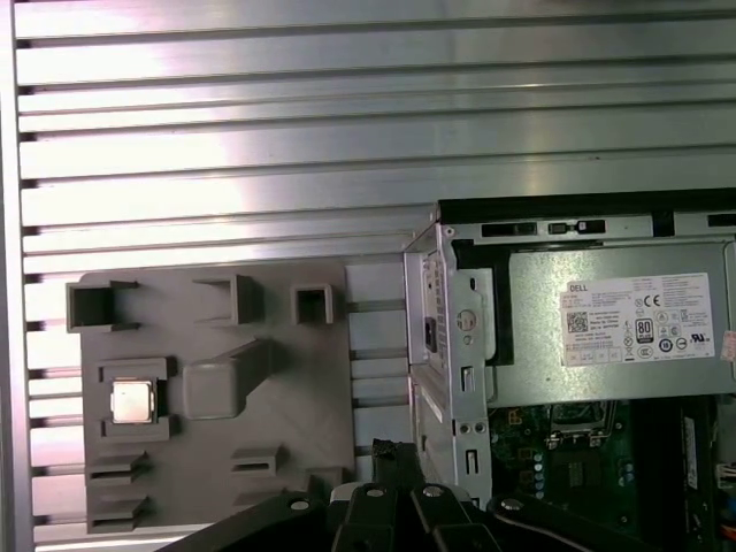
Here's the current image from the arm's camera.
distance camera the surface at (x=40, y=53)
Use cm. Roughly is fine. 38
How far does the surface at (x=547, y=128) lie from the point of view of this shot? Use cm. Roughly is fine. 39
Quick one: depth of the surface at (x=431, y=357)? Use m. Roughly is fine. 0.35
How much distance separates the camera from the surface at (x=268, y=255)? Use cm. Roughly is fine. 38
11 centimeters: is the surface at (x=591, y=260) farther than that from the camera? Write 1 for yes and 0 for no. 1
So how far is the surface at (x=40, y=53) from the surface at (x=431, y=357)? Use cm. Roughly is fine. 42
